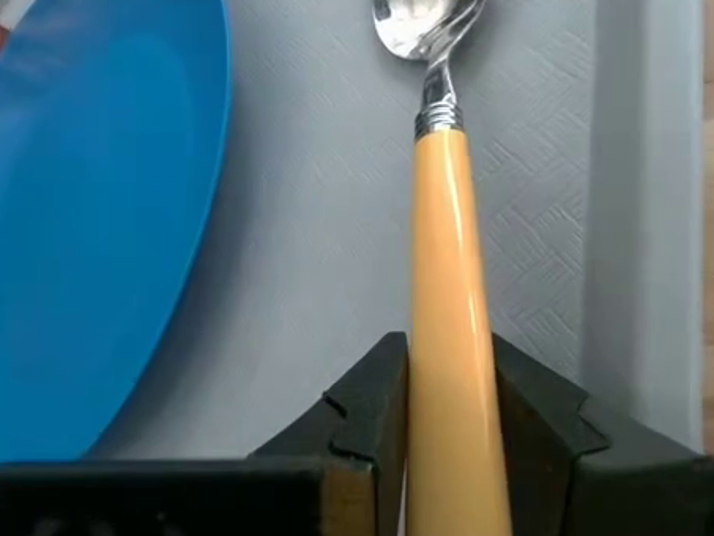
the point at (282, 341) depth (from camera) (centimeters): 15.8
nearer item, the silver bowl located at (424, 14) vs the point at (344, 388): point at (344, 388)
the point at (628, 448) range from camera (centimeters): 5.8
